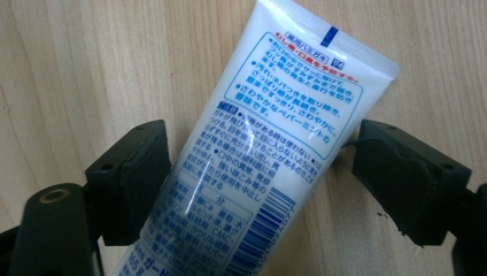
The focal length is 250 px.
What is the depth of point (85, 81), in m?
0.108
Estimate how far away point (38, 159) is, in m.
0.106
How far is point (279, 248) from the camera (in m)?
0.104
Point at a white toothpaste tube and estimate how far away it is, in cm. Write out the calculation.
Position in the image: (304, 81)
Edge pixels: (193, 132), (309, 193)
Size in the image = sqrt((309 - 193)^2 + (193 - 132)^2) = 131 px
Physical size: about 4.6 cm
Distance = focal length * physical size / size in the image = 250 * 4.6 / 131 = 8.8 cm
